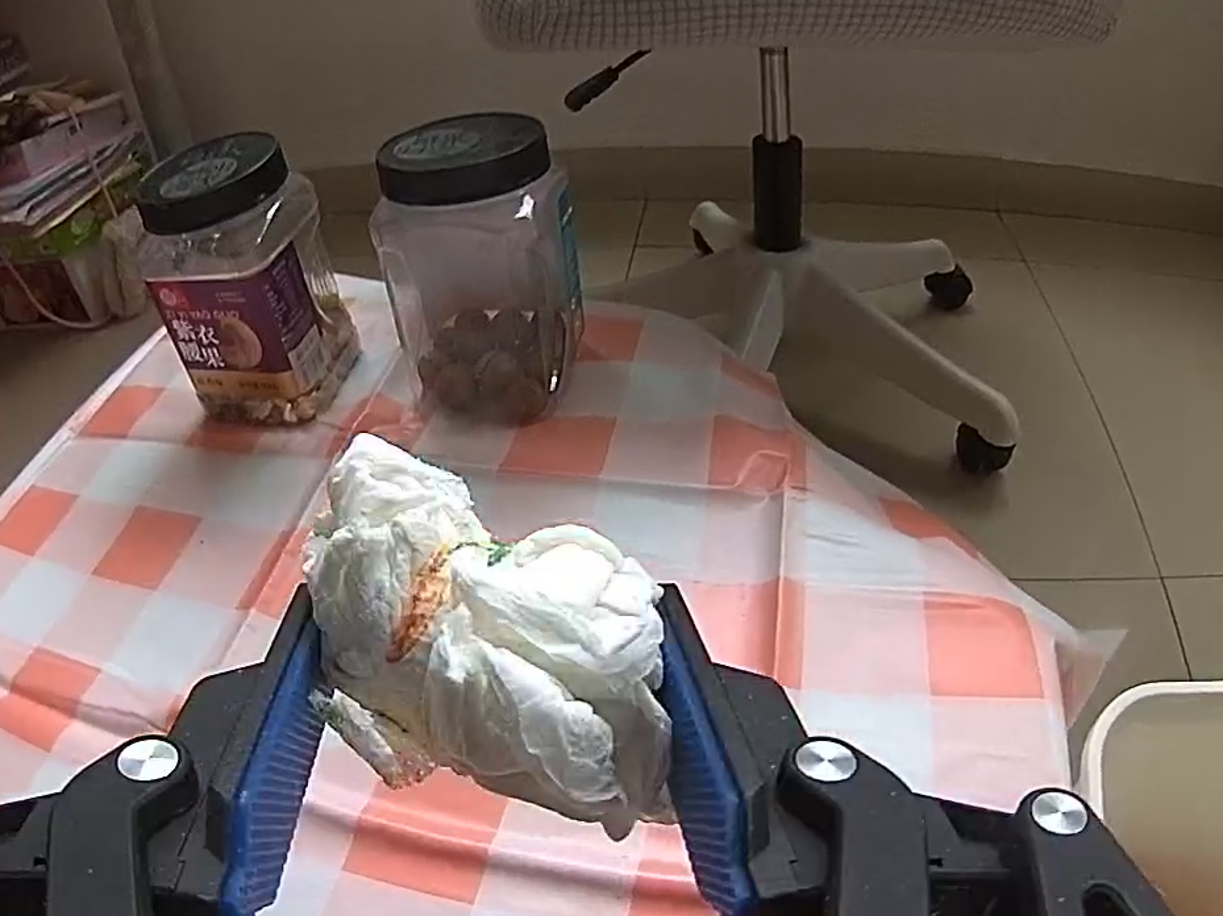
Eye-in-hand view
If the labelled nut jar at pixel (244, 284) should be pushed toward the crumpled white tissue wad at pixel (493, 642), do the fingers go on its left or right side in the camera image?
A. left
B. right
=> A
In the horizontal range covered by the crumpled white tissue wad at pixel (493, 642) and the labelled nut jar at pixel (244, 284), is the crumpled white tissue wad at pixel (493, 642) at the right or left end?
A. left
B. right
=> B
If the photo is trimmed a little at a time from the top, which of the labelled nut jar at pixel (244, 284) or the crumpled white tissue wad at pixel (493, 642) gets cut off first?
A. the labelled nut jar
B. the crumpled white tissue wad
=> A
In a y-up frame laid over the photo, is the y component of the offset vector from the labelled nut jar at pixel (244, 284) toward the crumpled white tissue wad at pixel (493, 642) negative or positive?
A. negative
B. positive
=> A
